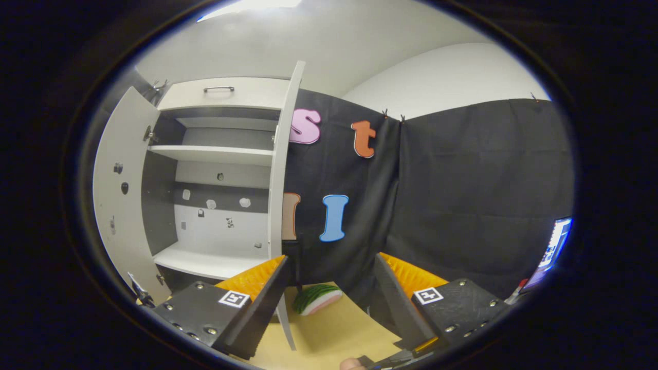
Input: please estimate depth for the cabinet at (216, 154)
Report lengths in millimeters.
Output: 408
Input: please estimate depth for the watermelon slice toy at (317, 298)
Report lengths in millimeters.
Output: 562
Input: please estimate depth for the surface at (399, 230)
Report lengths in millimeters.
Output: 990
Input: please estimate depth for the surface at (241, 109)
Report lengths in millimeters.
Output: 401
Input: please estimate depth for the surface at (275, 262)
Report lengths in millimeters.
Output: 129
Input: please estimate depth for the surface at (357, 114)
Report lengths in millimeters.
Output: 984
